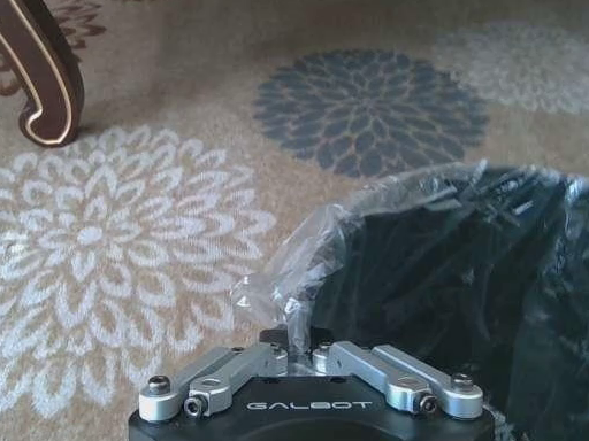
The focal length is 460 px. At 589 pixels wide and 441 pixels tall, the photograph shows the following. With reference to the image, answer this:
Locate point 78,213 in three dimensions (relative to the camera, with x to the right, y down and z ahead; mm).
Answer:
(-280, -10, 574)

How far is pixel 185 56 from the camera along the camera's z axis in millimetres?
855

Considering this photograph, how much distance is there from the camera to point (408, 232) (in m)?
0.22

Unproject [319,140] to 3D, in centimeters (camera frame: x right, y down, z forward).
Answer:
(3.6, -12.0, 69.0)

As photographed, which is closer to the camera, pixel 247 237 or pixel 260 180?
pixel 247 237

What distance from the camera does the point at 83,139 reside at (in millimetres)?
679

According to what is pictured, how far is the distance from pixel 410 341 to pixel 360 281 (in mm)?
55

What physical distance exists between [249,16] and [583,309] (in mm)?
922

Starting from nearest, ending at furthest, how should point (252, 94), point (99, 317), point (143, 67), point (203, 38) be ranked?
point (99, 317) < point (252, 94) < point (143, 67) < point (203, 38)

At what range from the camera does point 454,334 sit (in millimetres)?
245

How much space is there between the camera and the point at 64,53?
601mm

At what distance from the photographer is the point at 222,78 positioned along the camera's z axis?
0.80 m

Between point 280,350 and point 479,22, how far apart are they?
1.01 metres

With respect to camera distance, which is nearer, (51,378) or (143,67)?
(51,378)

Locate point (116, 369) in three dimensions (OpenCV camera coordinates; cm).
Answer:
(-17.5, 14.7, 43.3)

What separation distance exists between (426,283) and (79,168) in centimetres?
55.7

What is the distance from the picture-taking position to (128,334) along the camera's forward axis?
0.46 metres

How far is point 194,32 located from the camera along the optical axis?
3.025 ft

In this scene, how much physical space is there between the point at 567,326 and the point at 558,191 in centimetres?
6.9

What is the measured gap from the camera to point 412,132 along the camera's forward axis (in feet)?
2.32

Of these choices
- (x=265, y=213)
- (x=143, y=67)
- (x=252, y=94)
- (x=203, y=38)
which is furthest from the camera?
(x=203, y=38)

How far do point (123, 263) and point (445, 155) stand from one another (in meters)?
0.47

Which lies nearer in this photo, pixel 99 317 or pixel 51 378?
pixel 51 378
